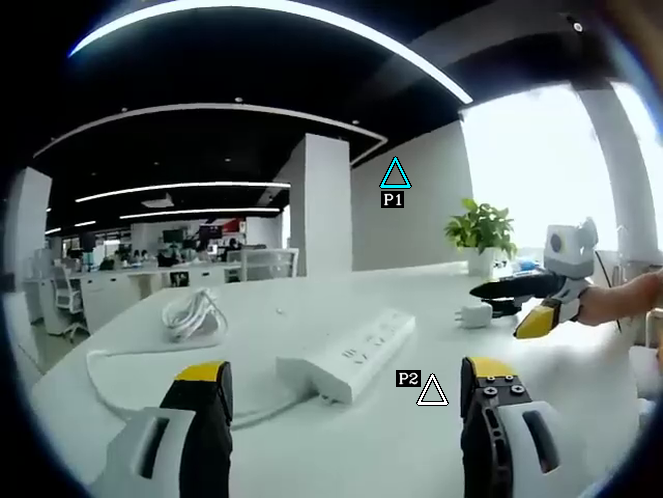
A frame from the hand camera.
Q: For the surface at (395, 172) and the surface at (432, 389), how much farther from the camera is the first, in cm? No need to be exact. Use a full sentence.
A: From the viewpoint, the surface at (395, 172) is farther than the surface at (432, 389) by approximately 294 cm.
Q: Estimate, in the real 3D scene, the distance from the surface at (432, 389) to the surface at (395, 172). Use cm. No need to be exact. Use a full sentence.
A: Going straight from the surface at (432, 389) to the surface at (395, 172) covers 337 cm.
